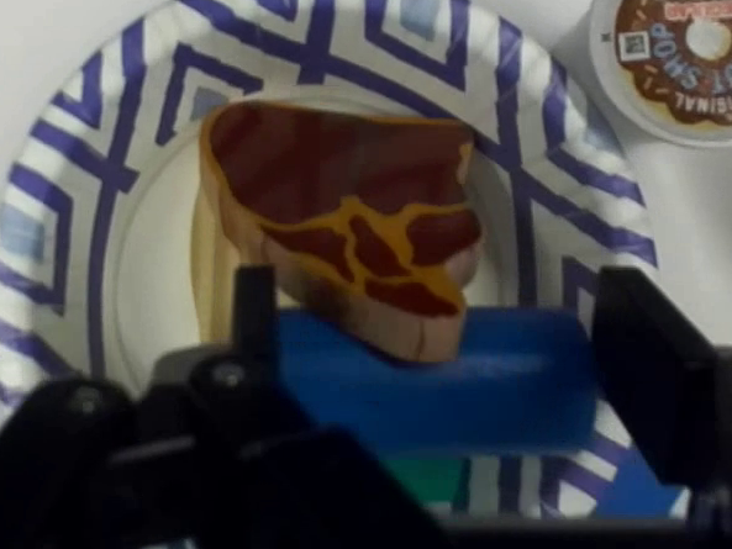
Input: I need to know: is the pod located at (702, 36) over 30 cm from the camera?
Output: No.
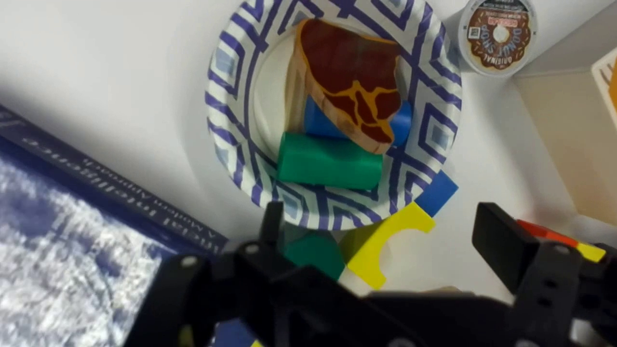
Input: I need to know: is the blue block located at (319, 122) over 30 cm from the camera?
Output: No.
